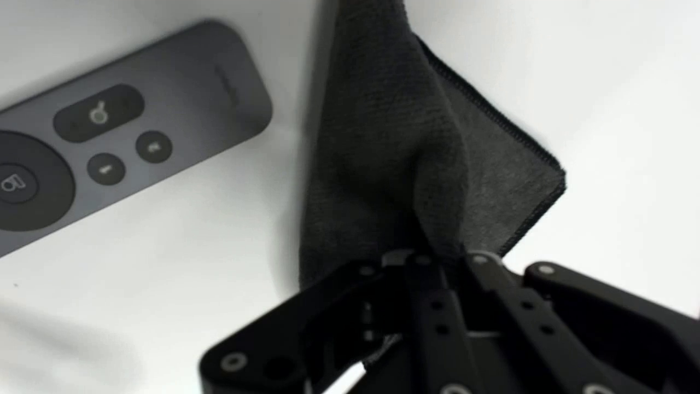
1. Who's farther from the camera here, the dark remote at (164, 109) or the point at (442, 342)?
the dark remote at (164, 109)
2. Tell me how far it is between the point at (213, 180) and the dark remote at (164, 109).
3.7 centimeters
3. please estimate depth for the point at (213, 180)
18.1 centimeters
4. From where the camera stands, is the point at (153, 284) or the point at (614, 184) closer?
the point at (153, 284)
